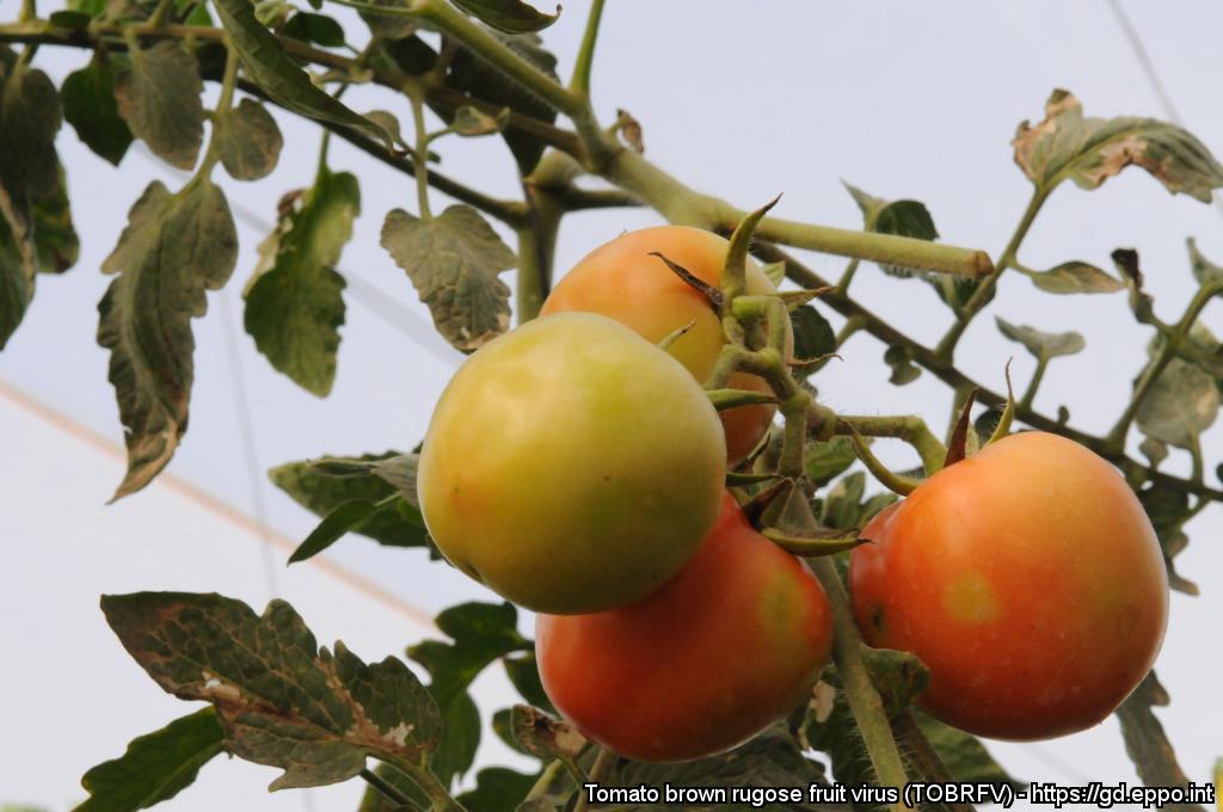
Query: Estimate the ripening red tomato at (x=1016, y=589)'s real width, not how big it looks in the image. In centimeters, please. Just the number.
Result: 6.9
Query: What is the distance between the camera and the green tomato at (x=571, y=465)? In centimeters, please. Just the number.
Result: 42.1
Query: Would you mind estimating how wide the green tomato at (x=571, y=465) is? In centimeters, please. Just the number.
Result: 6.1
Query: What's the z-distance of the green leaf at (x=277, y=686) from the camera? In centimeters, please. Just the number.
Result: 49.5
